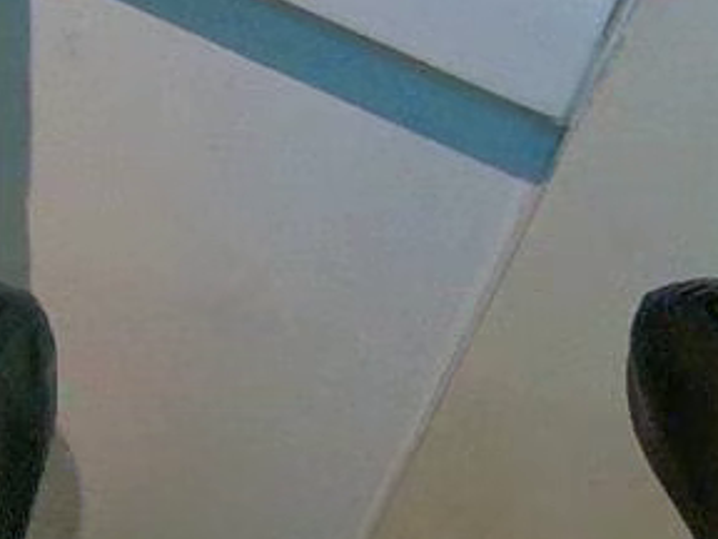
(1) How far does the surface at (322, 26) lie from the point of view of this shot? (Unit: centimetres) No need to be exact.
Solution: roughly 25 centimetres
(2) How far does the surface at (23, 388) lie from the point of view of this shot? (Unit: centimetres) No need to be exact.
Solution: roughly 9 centimetres
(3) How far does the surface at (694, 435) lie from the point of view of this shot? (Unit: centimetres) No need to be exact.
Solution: roughly 10 centimetres
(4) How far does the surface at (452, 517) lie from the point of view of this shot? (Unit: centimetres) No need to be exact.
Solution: roughly 37 centimetres
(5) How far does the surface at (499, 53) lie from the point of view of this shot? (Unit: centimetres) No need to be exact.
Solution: roughly 22 centimetres
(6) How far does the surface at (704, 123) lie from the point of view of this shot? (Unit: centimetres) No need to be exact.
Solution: roughly 21 centimetres
